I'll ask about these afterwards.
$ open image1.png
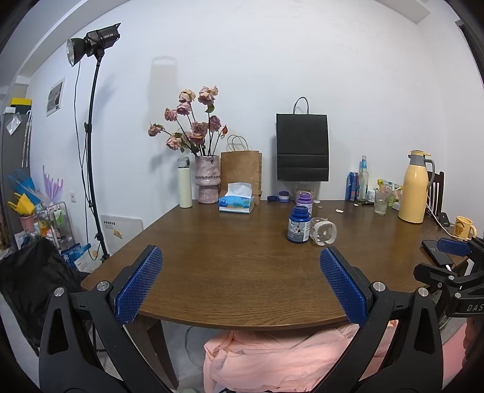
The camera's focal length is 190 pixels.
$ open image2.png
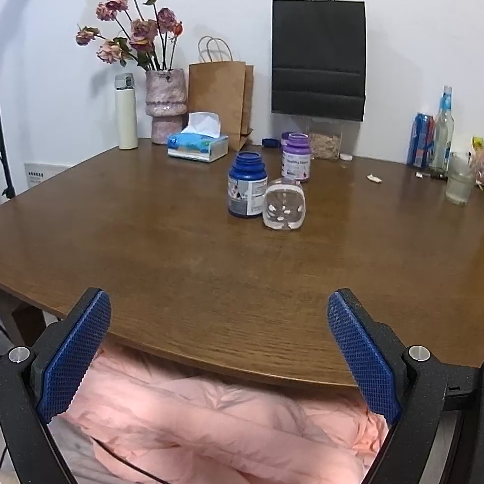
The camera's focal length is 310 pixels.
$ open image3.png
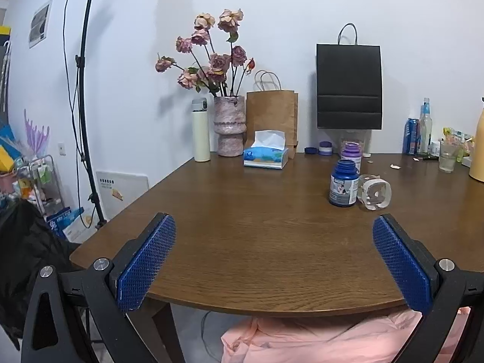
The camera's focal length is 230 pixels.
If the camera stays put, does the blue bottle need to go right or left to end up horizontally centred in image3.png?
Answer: Left
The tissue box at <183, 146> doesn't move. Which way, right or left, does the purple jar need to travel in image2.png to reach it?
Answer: Left
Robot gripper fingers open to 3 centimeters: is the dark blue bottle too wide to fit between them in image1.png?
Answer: Yes
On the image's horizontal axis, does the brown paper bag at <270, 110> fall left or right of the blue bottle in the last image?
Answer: Left
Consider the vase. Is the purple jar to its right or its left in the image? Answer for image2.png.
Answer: Right
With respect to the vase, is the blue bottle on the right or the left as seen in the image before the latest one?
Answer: Right
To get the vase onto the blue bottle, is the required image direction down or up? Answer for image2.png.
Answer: Down
